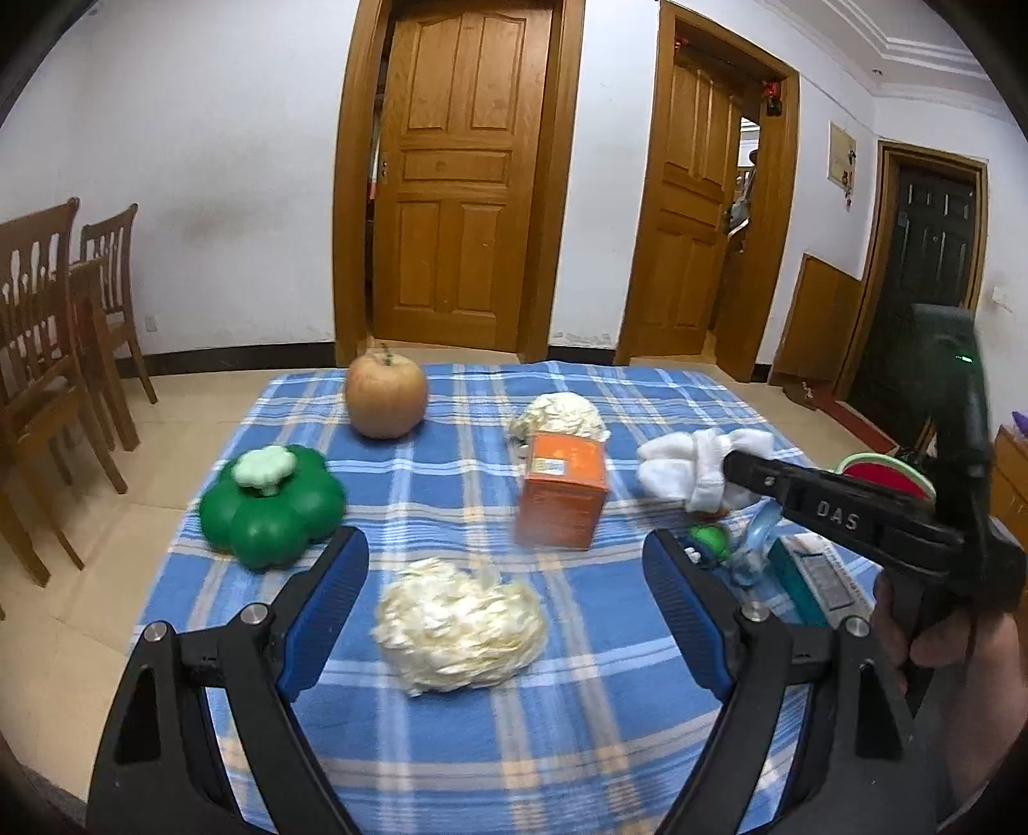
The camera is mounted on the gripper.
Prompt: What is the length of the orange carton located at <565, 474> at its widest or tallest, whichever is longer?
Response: 64 mm

